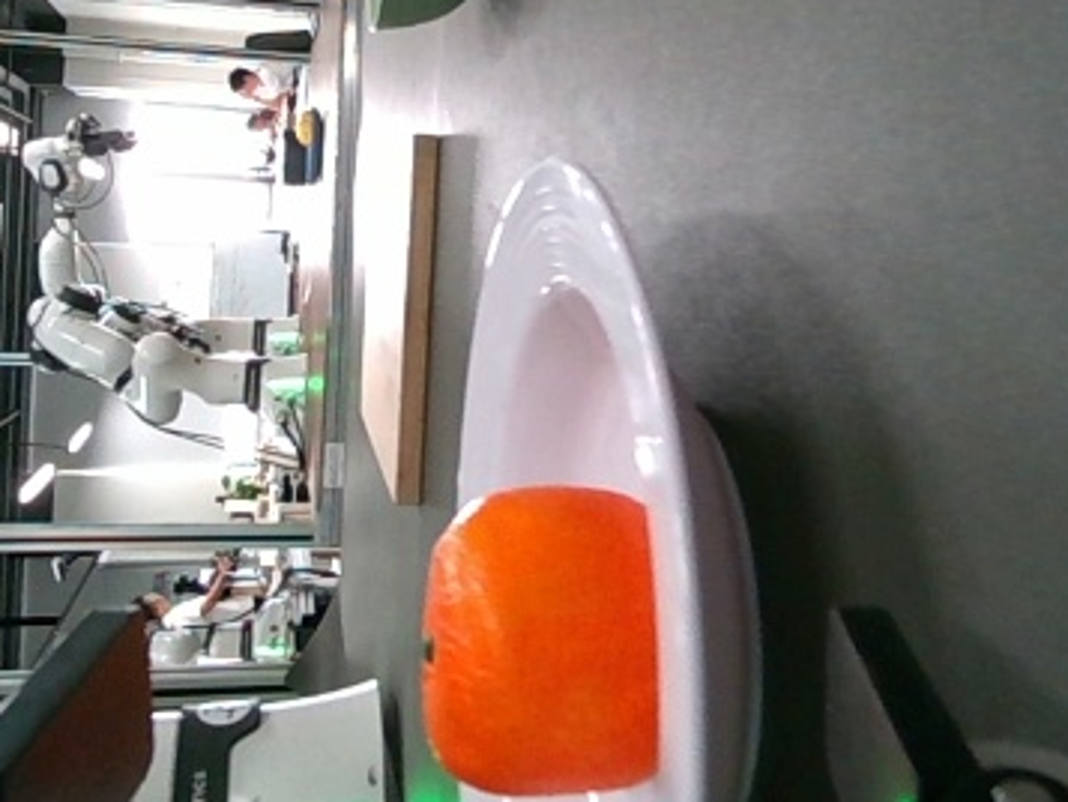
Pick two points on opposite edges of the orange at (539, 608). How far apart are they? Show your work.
Actual size: about 6.3 cm
Edge pixels: (539, 489), (539, 794)
Size in the image = 794 - 489 = 305 px
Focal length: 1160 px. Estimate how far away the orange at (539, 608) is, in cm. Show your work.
Depth = focal length * actual size / size in the image = 1160 * 6.3 / 305 = 24.0 cm
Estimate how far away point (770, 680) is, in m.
0.228
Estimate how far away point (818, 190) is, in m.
0.219
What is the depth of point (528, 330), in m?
0.327
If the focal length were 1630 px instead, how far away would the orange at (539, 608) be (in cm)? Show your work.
Depth = focal length * actual size / size in the image = 1630 * 6.3 / 305 = 33.7 cm
